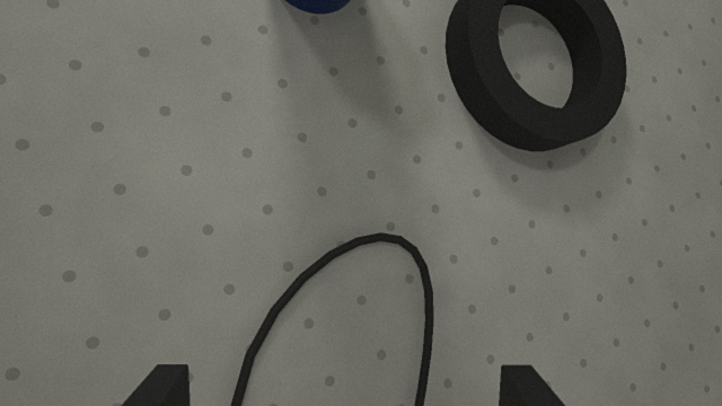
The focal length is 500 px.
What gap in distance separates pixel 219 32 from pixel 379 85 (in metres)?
0.09

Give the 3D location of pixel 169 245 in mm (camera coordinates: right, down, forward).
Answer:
(-85, 19, 222)

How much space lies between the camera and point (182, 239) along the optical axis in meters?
0.23

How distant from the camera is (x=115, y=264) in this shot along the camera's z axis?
0.21 m

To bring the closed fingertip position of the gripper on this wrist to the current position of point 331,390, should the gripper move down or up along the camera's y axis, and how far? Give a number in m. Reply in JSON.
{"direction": "down", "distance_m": 0.035}

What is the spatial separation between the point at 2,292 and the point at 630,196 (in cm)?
34.8

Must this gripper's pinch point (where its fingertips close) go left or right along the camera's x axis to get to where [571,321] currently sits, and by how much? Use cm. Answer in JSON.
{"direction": "right", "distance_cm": 12.9}

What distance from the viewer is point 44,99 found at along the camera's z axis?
213mm

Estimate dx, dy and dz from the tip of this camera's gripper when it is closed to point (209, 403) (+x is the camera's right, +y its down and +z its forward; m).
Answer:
(-0.062, 0.033, 0.076)

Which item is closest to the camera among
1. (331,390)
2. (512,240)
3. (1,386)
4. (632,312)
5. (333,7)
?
(1,386)

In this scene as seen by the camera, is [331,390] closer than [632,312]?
Yes

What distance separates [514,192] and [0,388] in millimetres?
264

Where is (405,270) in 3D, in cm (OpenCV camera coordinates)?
(2.3, 3.5, 26.2)

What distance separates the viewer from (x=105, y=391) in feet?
0.67

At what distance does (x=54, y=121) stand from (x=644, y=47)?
0.37m

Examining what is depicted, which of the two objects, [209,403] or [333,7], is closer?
[209,403]

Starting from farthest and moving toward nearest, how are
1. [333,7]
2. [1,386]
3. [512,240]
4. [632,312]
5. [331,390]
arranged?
[632,312], [512,240], [333,7], [331,390], [1,386]

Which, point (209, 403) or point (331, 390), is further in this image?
point (331, 390)

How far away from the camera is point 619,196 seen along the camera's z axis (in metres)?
0.33

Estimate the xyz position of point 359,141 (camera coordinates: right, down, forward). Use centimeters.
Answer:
(-0.1, -3.3, 26.3)

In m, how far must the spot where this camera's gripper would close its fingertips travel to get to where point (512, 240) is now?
0.18

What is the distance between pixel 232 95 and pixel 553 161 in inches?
7.70

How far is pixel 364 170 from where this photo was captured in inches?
10.32

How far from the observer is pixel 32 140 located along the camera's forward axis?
209 mm

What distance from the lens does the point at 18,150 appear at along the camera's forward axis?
20.7 centimetres

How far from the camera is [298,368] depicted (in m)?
0.23

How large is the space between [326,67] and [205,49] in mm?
61
